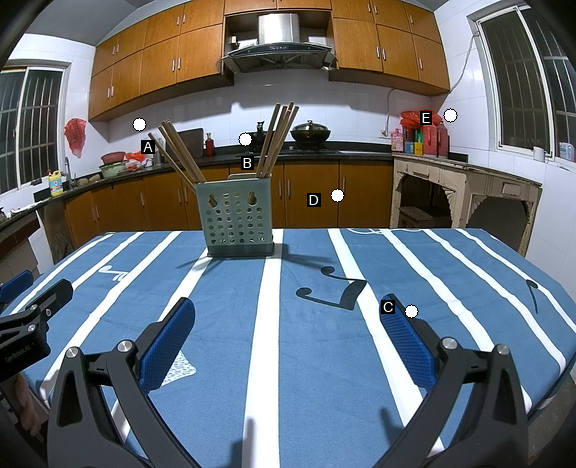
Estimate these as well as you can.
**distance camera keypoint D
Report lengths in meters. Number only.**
1.52

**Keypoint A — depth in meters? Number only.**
1.80

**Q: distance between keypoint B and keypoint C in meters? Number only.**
1.66

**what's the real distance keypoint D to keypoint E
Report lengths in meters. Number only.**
1.45

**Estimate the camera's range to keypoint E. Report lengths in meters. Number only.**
1.44

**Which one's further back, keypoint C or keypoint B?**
keypoint B

